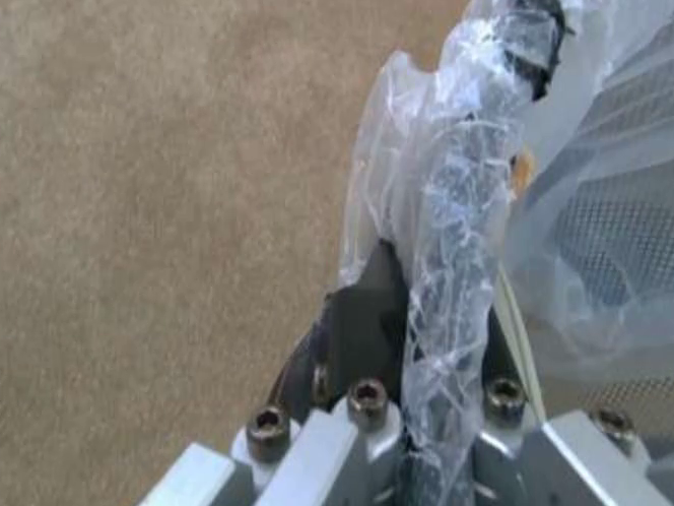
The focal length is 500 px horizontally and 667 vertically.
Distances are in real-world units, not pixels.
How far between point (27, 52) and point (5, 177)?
0.122m

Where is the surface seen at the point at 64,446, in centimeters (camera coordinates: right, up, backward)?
(-22.0, -11.7, -40.5)

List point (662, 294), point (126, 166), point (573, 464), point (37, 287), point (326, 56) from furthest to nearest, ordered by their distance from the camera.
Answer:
1. point (326, 56)
2. point (126, 166)
3. point (37, 287)
4. point (662, 294)
5. point (573, 464)

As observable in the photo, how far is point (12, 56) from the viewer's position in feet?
1.744

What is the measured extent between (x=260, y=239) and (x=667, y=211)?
412 millimetres

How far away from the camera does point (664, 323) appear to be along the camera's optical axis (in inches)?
8.01

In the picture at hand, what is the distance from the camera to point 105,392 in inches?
16.99

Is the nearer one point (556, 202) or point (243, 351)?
point (556, 202)

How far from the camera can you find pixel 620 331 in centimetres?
21.8

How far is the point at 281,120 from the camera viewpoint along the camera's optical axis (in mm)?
620

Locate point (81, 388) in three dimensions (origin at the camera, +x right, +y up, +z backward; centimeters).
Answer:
(-21.6, -8.6, -42.6)

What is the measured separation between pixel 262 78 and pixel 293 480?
1.952 ft

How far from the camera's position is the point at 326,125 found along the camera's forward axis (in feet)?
2.106

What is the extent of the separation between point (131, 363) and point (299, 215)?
8.53 inches

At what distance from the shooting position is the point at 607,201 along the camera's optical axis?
0.664 feet

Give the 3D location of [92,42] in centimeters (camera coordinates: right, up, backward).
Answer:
(-27.1, 17.6, -57.1)

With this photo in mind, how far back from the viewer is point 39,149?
19.68 inches

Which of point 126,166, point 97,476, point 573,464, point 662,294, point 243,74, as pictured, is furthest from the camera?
point 243,74

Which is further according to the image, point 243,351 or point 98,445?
point 243,351

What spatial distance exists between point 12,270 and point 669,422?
19.43 inches

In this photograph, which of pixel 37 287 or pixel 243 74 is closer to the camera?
pixel 37 287

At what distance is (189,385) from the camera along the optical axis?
0.458m

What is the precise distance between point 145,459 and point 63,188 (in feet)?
0.711
